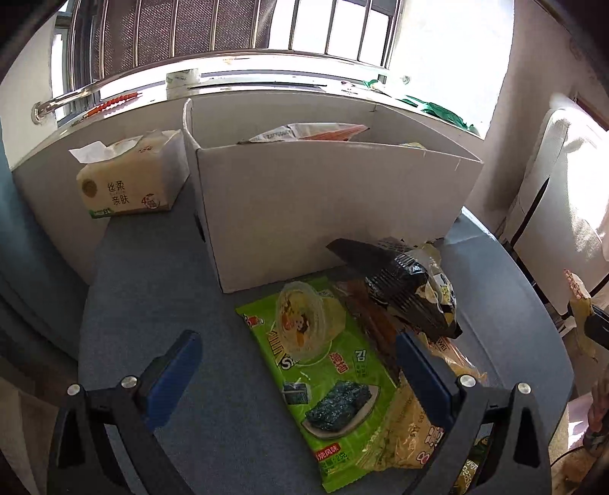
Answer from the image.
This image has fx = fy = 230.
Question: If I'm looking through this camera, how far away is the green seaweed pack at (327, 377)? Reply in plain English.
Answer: Its depth is about 135 mm.

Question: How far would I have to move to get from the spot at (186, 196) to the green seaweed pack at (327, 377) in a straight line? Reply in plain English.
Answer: I'd say 265 mm.

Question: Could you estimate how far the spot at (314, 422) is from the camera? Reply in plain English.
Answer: I'd say 114 mm.

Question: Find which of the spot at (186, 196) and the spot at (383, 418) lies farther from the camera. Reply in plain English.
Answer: The spot at (186, 196) is more distant.

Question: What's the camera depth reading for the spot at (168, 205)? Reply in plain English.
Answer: Estimated at 240 mm.

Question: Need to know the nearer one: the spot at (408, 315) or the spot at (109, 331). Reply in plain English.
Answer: The spot at (408, 315) is the nearer one.

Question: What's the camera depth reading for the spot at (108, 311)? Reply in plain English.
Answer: Depth: 153 mm.

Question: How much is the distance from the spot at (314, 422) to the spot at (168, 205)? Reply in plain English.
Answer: Roughly 263 mm in a straight line.

